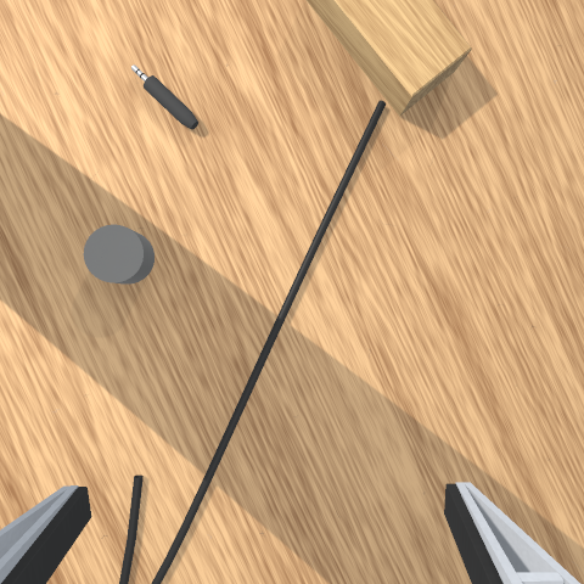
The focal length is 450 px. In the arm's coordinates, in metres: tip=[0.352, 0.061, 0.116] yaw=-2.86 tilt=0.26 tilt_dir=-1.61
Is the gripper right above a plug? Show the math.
Plug: pixel (167, 100)
Where the gripper would land: (275, 367)
Gap right in the picture ≈ -0.064 m
Gap up in the picture ≈ 0.166 m
Picture right, in the arm's axes = (cos(yaw), sin(yaw)) = (cos(-2.86), sin(-2.86)) = (-0.961, -0.278)
Picture up, in the arm's axes = (-sin(yaw), cos(yaw)) = (0.278, -0.961)
Move = gap right * picture right + gap up * picture up = -0.064 * (-0.961, -0.278) + 0.166 * (0.278, -0.961) = (0.108, -0.142) m
Target = tip + move = (0.352, 0.061) + (0.108, -0.142) = (0.460, -0.081) m
Distance to move = sqrt(0.108^2 + (-0.142)^2) = 0.178 m
Lined up (within 0.02 m)? 0.178 >= 0.02, so no
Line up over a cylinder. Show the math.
Cylinder: pixel (118, 254)
Where the gripper would land: (275, 367)
Gap right in the picture ≈ -0.089 m
Gap up in the picture ≈ 0.070 m
Picture right, in the arm's axes = (cos(yaw), sin(yaw)) = (cos(-2.86), sin(-2.86)) = (-0.961, -0.278)
Picture up, in the arm's axes = (-sin(yaw), cos(yaw)) = (0.278, -0.961)
Move = gap right * picture right + gap up * picture up = -0.089 * (-0.961, -0.278) + 0.070 * (0.278, -0.961) = (0.105, -0.043) m
Target = tip + move = (0.352, 0.061) + (0.105, -0.043) = (0.457, 0.018) m
Distance to move = sqrt(0.105^2 + (-0.043)^2) = 0.113 m
Lined up before moving (within 0.02 m)? 0.113 >= 0.02, so no
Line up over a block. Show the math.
Block: pixel (397, 44)
Where the gripper would land: (275, 367)
Gap right in the picture ≈ 0.075 m
Gap up in the picture ≈ 0.194 m
Picture right, in the arm's axes = (cos(yaw), sin(yaw)) = (cos(-2.86), sin(-2.86)) = (-0.961, -0.278)
Picture up, in the arm's axes = (-sin(yaw), cos(yaw)) = (0.278, -0.961)
Move = gap right * picture right + gap up * picture up = 0.075 * (-0.961, -0.278) + 0.194 * (0.278, -0.961) = (-0.018, -0.207) m
Target = tip + move = (0.352, 0.061) + (-0.018, -0.207) = (0.334, -0.146) m
Distance to move = sqrt((-0.018)^2 + (-0.207)^2) = 0.208 m
Lined up before moving (within 0.02 m)? 0.208 >= 0.02, so no
